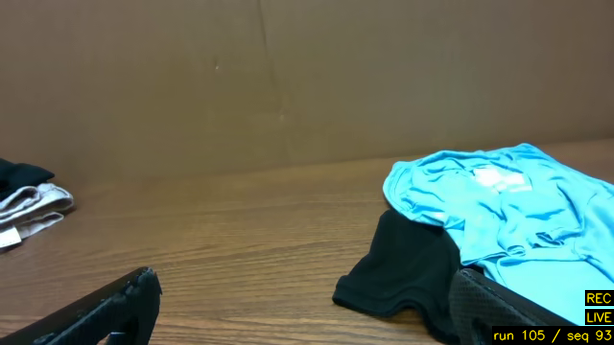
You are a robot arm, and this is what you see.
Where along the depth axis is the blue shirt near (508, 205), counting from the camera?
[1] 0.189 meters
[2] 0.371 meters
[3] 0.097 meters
2

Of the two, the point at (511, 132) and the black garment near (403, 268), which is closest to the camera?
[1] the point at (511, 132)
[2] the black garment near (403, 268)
2

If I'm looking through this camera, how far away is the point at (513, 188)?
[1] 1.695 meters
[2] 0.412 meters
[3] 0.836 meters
2

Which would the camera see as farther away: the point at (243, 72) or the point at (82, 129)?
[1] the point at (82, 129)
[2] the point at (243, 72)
1

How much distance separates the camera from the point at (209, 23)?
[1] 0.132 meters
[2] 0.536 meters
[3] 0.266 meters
2

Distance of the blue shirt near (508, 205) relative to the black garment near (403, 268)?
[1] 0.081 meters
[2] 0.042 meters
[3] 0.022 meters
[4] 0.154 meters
4

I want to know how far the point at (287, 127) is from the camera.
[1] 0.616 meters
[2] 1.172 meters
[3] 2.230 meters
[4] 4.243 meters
1

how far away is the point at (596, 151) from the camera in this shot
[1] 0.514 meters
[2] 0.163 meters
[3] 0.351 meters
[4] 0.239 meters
1

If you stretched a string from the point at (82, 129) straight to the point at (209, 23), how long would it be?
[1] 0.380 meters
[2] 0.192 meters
1

